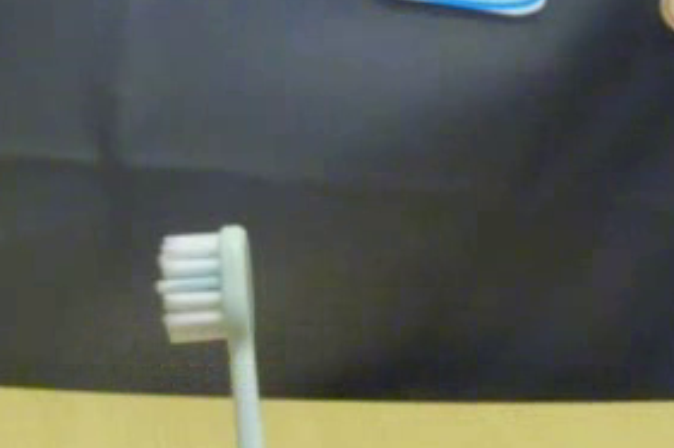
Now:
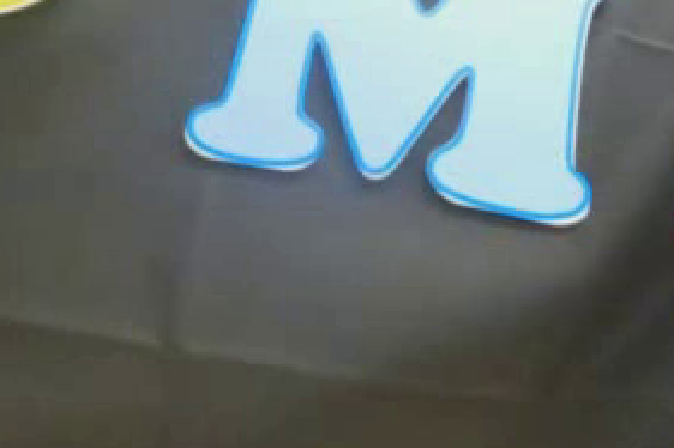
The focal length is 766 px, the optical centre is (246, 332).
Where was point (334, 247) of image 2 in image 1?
[275, 49]
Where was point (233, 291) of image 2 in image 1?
[174, 106]
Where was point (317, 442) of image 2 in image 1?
[279, 256]
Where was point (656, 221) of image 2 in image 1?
[627, 14]
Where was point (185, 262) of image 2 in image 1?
[121, 82]
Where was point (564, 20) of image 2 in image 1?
out of view
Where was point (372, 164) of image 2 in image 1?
out of view
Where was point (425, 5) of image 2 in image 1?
out of view
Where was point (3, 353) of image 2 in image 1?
out of view
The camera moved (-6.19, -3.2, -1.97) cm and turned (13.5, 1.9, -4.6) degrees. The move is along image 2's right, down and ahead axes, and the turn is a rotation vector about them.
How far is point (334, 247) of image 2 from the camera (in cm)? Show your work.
Same point in image 1: (275, 49)
Lens distortion: too large to triangulate
Estimated depth ~ 70.6 cm
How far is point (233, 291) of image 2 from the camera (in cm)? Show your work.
Same point in image 1: (174, 106)
Lens distortion: too large to triangulate
Estimated depth ~ 70.1 cm
